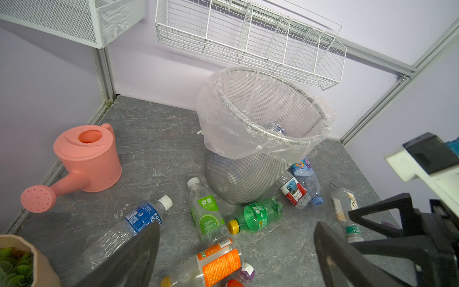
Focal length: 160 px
Relative to the TCP, is the lime-labelled bottle located at (208, 218) off to the right? Answer in JSON.
Answer: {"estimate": false}
Is the green bottle located at (260, 213) on the left or right of the gripper as seen in the photo? Answer in JSON.
Answer: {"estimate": "right"}
